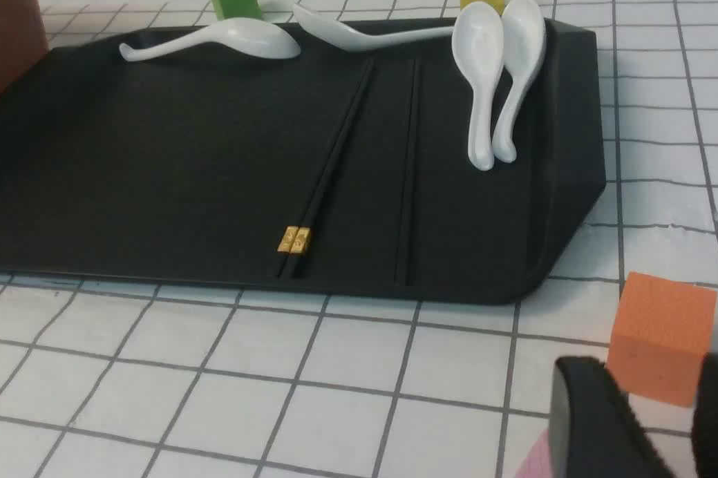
Along its longest axis, the orange cube at (x=662, y=334) measures 4.8 cm.
The camera's distance to the orange cube at (x=662, y=334) comes out to 23.0 cm.
